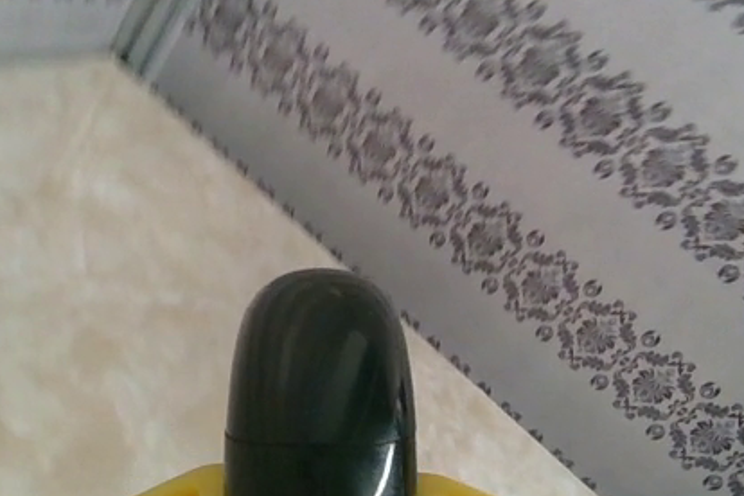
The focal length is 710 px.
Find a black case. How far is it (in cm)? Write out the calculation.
Location: (315, 376)
Endpoints: (225, 474), (416, 474)
Span in pixels = 416 - 225 = 191 px
Actual span ≈ 1.9 cm
Depth = focal length × actual span / span in pixels = 710 × 1.9 / 191 = 7.1 cm
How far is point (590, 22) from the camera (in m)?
0.515
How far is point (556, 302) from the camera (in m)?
0.581
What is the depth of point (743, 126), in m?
0.493
